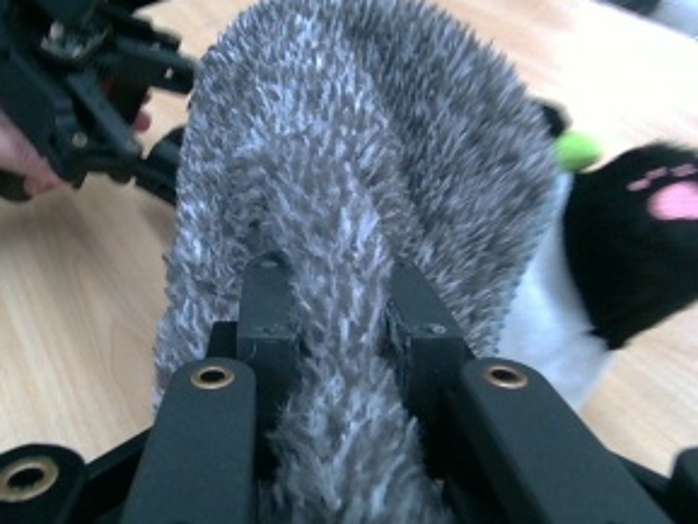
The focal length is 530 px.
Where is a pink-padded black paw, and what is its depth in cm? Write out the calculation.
Pixel: (667, 233)
Edge pixels: (612, 163), (693, 300)
Size in pixels = √((693 − 612)² + (300 − 163)²) = 159 px
Actual size ≈ 4.5 cm
Depth = focal length × actual size ÷ size in pixels = 530 × 4.5 ÷ 159 = 15.0 cm
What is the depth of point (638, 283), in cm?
15.1
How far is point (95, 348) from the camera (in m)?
0.27
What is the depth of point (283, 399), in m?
0.08
